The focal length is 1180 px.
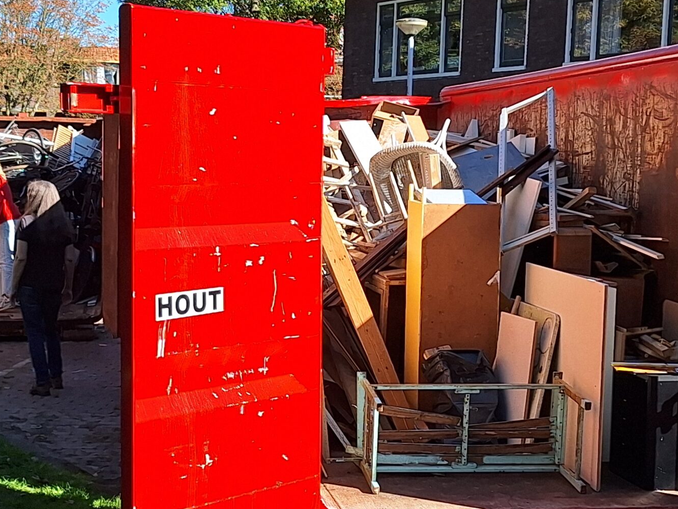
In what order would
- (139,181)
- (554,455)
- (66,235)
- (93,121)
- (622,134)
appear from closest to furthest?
(139,181), (554,455), (622,134), (66,235), (93,121)

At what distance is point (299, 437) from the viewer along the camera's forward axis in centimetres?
587

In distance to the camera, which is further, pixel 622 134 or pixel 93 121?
pixel 93 121

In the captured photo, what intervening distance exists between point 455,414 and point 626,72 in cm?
268

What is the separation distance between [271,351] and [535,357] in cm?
224

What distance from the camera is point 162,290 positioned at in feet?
17.1

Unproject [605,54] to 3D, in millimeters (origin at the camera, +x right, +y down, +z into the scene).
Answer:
(4797, -3587, 21922)

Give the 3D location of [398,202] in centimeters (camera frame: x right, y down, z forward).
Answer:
(46, -41, 945)

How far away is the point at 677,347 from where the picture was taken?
718 cm

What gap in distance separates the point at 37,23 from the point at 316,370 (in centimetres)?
4471

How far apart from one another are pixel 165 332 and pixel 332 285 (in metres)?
2.68

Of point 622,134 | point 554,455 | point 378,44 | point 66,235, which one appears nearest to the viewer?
point 554,455

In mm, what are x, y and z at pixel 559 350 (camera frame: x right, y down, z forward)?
(1321, 581, 7166)

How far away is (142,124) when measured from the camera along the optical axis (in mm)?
5082

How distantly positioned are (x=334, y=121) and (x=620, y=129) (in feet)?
10.8

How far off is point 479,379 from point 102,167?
20.4 feet

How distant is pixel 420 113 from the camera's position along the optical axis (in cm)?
1354

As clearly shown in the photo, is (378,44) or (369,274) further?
(378,44)

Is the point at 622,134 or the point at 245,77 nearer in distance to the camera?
the point at 245,77

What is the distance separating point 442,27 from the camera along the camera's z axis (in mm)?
25877

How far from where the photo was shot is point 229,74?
543 centimetres

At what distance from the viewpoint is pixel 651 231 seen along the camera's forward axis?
26.2 ft

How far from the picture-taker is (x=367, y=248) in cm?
865
